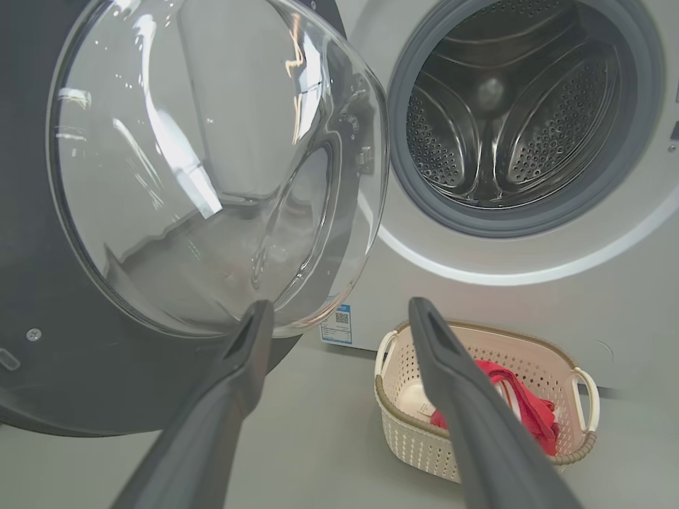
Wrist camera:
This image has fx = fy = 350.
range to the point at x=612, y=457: 0.539 metres.
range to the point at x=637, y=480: 0.509 metres.
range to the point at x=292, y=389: 0.584 metres.
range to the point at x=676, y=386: 0.669 metres.
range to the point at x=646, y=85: 0.397 metres.
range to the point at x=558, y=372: 0.515 metres.
